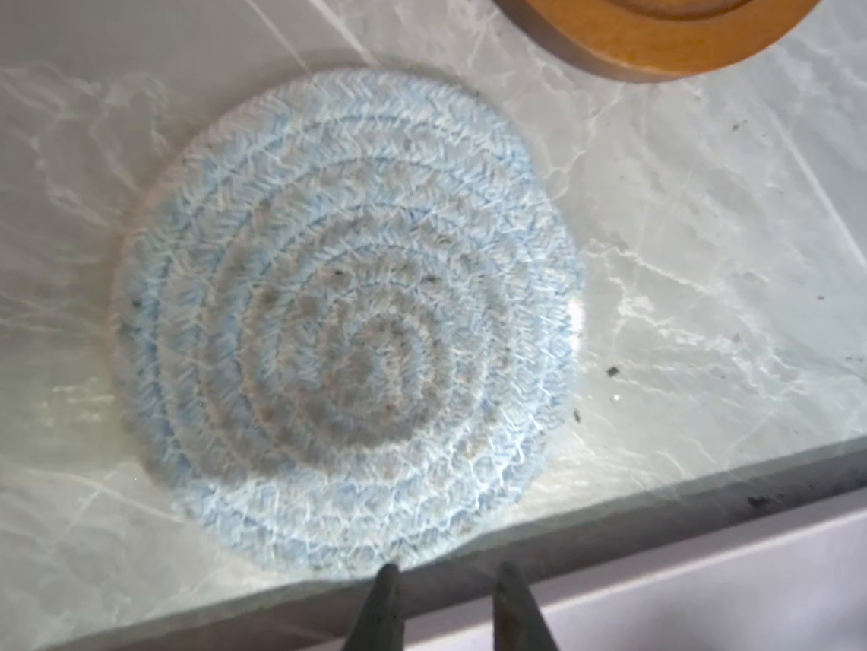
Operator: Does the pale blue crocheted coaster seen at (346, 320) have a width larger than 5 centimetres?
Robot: yes
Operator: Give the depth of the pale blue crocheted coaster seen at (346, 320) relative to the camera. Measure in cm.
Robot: 11.2 centimetres
